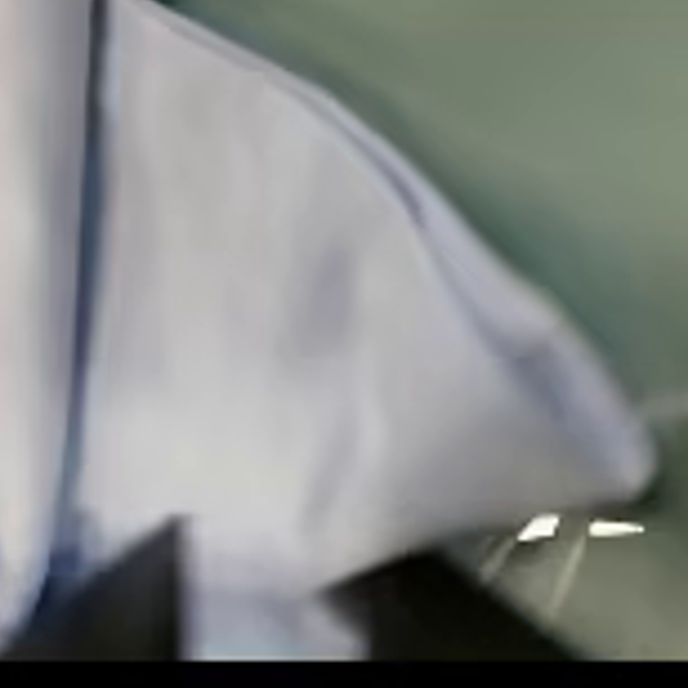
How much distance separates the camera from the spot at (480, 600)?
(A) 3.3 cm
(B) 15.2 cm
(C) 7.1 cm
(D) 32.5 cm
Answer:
(B) 15.2 cm
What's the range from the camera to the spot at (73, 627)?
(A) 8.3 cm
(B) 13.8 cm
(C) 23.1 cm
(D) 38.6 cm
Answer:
(B) 13.8 cm
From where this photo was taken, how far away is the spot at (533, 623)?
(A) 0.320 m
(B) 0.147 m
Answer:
(B) 0.147 m
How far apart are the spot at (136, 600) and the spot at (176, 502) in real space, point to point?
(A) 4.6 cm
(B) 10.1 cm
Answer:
(A) 4.6 cm
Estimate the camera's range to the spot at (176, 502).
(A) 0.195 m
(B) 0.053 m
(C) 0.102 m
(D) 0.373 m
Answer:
(A) 0.195 m
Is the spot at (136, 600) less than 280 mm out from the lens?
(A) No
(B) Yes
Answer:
(B) Yes
